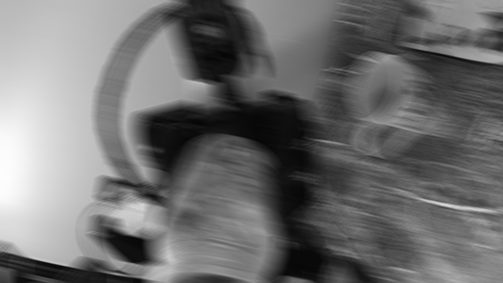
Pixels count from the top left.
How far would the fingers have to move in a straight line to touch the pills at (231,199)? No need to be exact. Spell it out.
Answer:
Four centimetres
